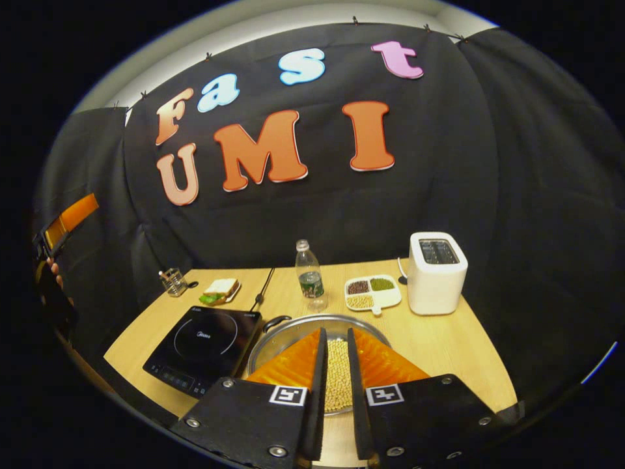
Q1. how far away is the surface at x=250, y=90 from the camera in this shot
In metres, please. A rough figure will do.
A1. 0.64 metres.

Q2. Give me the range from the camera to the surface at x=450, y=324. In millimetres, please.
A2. 362 millimetres.

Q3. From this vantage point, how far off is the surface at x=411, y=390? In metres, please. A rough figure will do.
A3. 0.06 metres.

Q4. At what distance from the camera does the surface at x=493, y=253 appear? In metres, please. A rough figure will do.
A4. 0.63 metres.

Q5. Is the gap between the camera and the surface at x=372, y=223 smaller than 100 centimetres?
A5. Yes.

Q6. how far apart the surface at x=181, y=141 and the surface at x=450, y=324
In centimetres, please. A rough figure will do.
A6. 128 centimetres.

